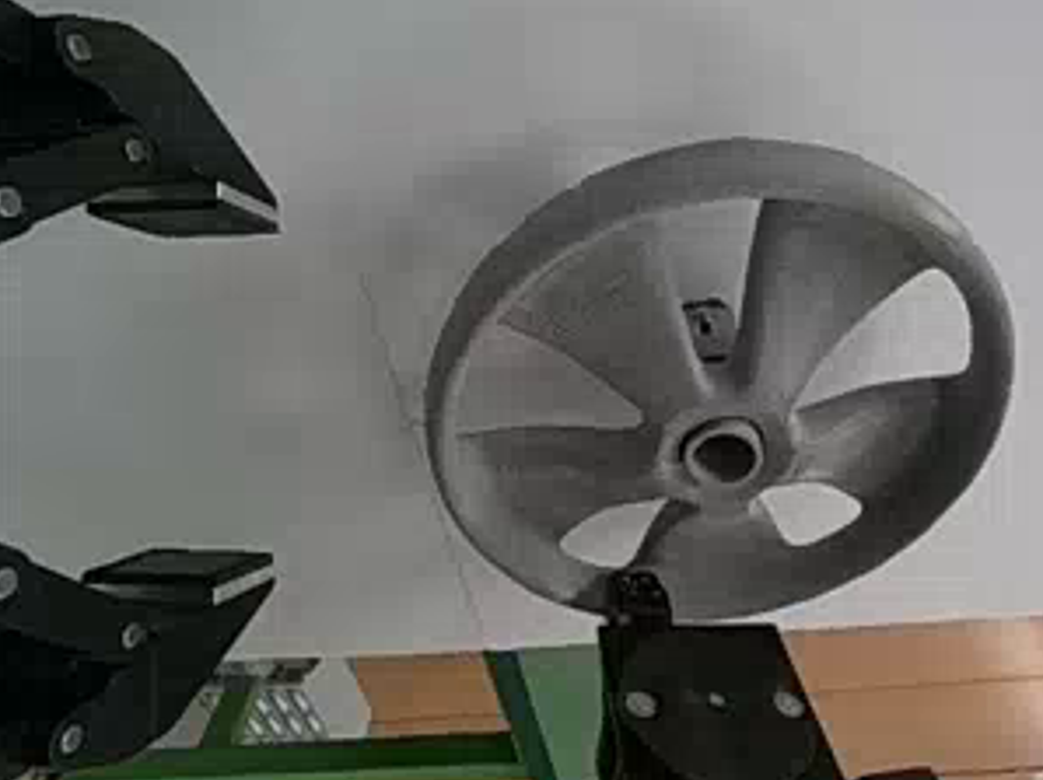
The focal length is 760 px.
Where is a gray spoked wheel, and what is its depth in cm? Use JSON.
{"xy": [901, 463], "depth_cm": 40.5}
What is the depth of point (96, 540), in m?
0.581
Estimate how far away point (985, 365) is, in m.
0.339
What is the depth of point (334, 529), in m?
0.566
